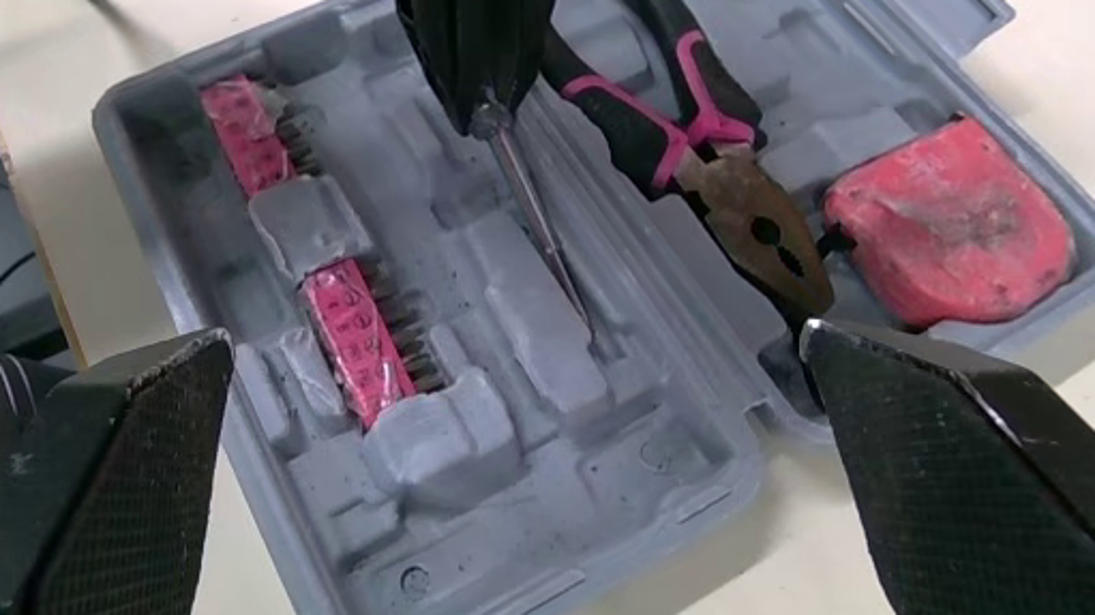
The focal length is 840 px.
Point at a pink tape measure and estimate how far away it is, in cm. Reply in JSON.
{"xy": [939, 208], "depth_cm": 23.5}
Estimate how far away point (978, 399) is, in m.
0.071
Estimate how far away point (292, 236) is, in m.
0.242
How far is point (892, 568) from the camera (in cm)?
8.4
